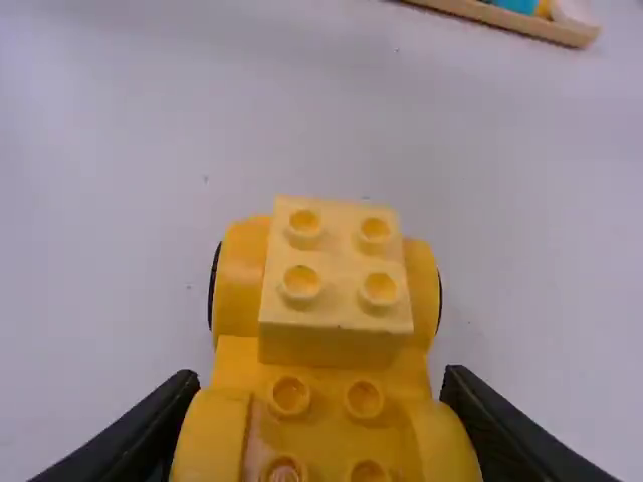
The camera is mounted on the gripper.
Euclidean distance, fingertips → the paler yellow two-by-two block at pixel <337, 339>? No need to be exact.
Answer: 2 centimeters
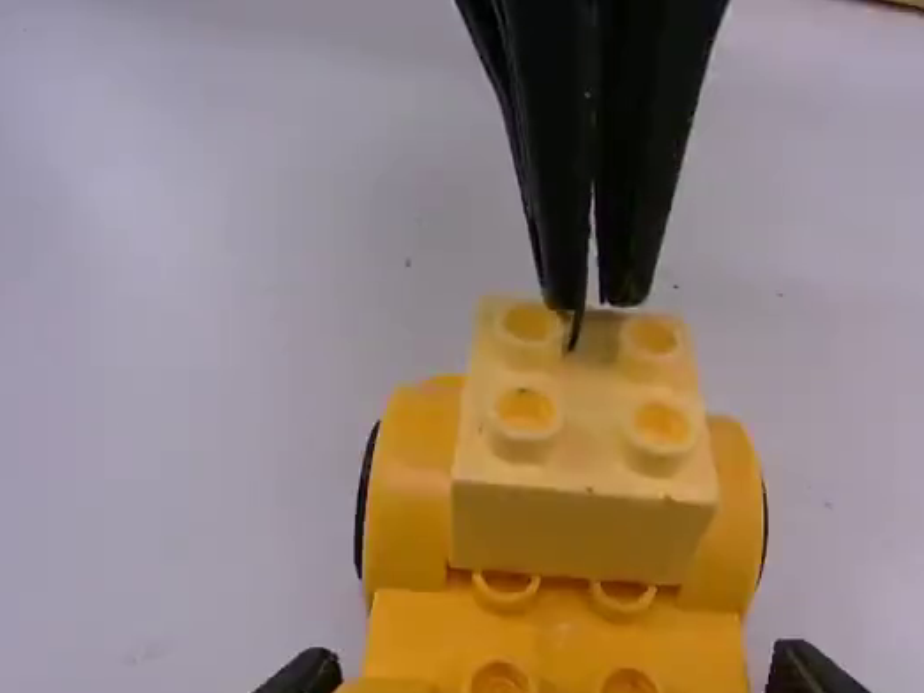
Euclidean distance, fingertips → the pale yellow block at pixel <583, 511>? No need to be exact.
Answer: 3 centimeters
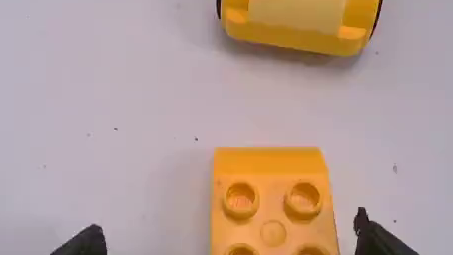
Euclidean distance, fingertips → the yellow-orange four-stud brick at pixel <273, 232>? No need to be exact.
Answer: 1 centimeter
